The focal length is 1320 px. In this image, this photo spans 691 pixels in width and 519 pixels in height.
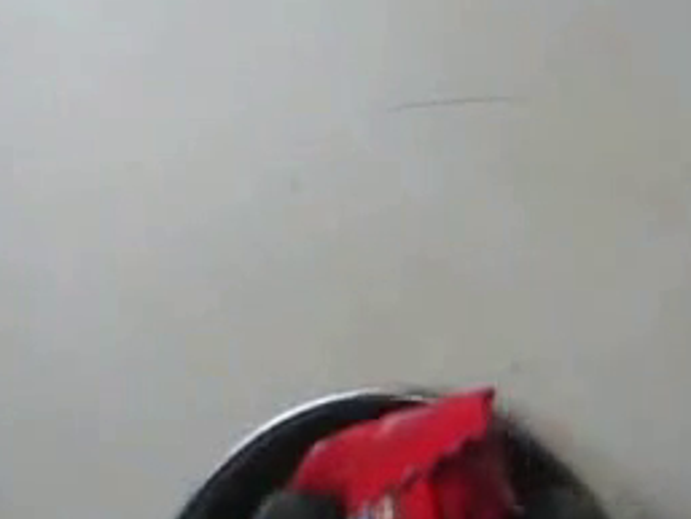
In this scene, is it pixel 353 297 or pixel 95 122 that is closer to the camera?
pixel 353 297

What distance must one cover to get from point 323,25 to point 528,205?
59 millimetres

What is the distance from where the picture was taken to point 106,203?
282 mm

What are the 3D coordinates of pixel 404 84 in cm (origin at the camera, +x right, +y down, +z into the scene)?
(1.2, -3.6, 27.3)

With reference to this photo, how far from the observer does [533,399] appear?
0.254 m

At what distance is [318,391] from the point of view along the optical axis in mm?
264

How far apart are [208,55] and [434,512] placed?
192 mm

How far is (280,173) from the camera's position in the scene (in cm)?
27.5

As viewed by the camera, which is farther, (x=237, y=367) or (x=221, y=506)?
(x=237, y=367)

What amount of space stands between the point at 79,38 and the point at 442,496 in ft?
0.680

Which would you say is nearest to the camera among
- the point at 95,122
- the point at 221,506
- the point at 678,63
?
the point at 221,506

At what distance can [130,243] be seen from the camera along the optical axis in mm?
279

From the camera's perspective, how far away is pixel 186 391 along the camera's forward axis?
270 millimetres

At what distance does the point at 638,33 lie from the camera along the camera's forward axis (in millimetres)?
264

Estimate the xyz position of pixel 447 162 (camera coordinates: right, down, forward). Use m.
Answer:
(0.021, -0.020, 0.267)

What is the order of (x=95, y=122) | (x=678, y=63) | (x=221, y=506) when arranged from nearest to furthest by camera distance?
(x=221, y=506) → (x=678, y=63) → (x=95, y=122)

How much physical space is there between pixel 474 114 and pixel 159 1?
0.074 m

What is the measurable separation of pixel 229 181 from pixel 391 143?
0.035m

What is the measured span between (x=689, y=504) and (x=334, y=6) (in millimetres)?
125

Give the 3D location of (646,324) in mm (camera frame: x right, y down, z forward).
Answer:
(58, 12, 252)

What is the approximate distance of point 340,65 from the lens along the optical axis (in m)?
0.277

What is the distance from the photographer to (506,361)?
0.257 m
